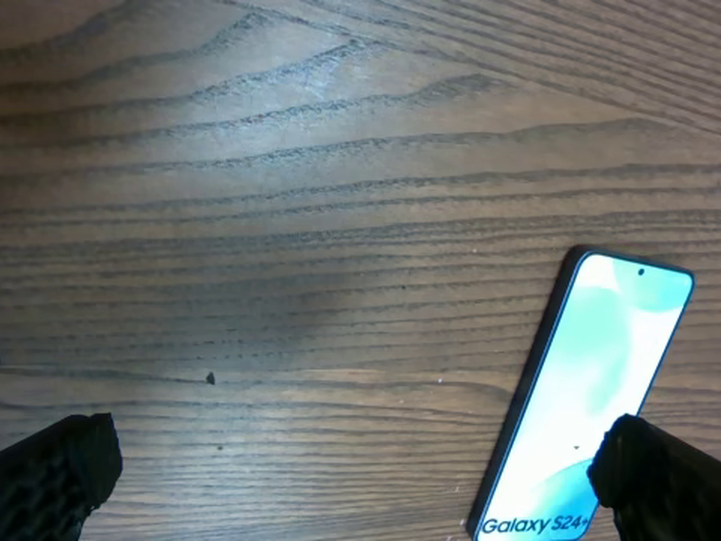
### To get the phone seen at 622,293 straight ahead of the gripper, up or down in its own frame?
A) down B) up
A

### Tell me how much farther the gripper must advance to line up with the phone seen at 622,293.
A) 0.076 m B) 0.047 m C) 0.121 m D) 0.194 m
C

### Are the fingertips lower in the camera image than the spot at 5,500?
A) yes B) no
B

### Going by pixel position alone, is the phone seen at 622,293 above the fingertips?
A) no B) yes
B

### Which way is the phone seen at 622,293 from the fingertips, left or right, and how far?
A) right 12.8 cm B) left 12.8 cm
A

